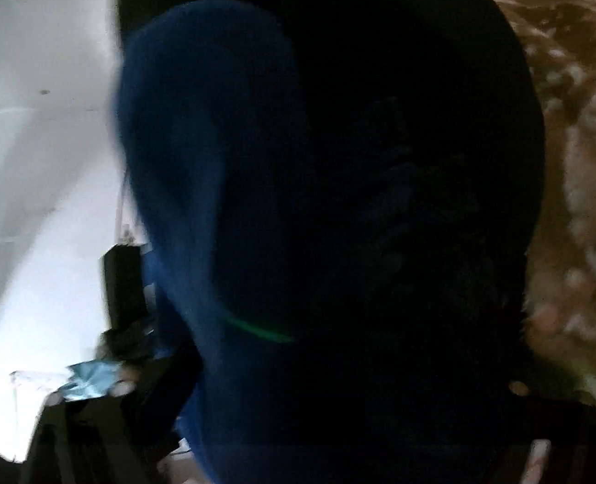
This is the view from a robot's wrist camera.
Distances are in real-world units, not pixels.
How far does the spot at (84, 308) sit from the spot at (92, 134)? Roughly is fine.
About 81 cm.
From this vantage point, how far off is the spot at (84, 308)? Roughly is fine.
Looks like 102 cm.
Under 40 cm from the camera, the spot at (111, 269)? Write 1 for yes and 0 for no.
1
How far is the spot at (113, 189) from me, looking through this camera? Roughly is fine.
Approximately 108 cm.
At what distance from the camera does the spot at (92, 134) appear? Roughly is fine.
Around 99 cm.
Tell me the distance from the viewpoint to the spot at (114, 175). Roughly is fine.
108 cm.
